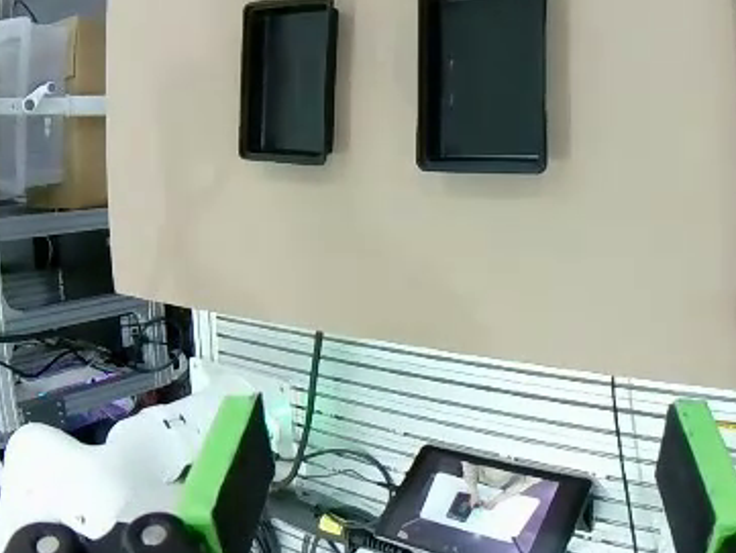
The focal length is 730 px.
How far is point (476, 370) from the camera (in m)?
0.911
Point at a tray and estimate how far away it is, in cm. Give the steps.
Location: (480, 23)
Endpoints: (418, 71), (545, 71)
Size in the image = 545 - 418 = 127 px
Physical size ≈ 12.8 cm
Depth = focal length * physical size / size in the image = 730 * 12.8 / 127 = 73.6 cm
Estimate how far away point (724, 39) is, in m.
0.595
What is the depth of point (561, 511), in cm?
80.7
